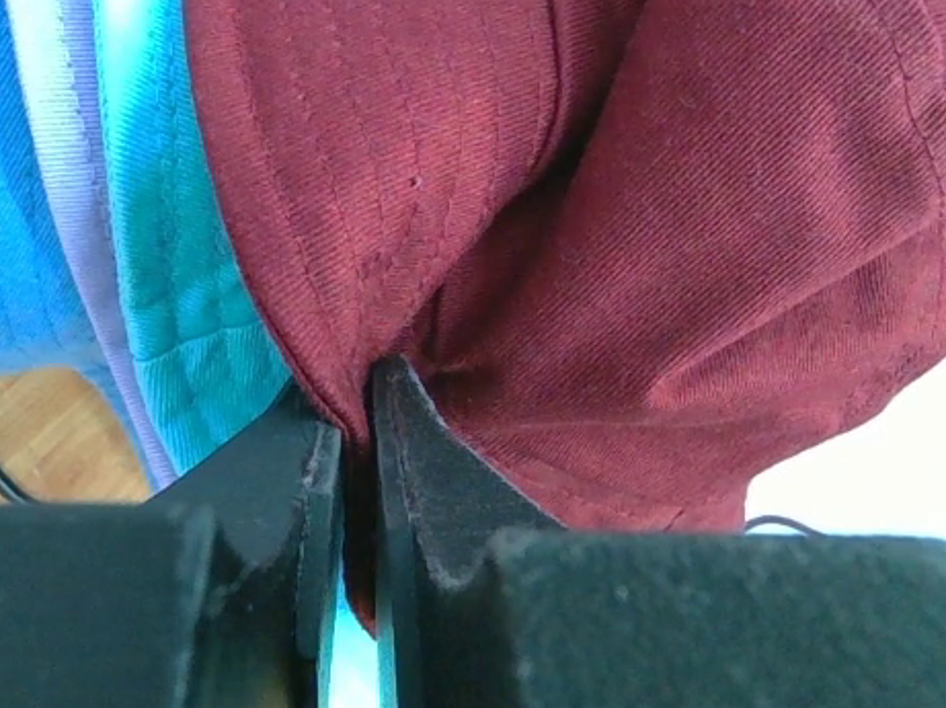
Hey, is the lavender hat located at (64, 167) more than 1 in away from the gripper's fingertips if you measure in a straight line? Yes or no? Yes.
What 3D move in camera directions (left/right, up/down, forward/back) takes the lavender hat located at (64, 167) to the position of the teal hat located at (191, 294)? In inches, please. right 0.7, down 0.7 and forward 0.1
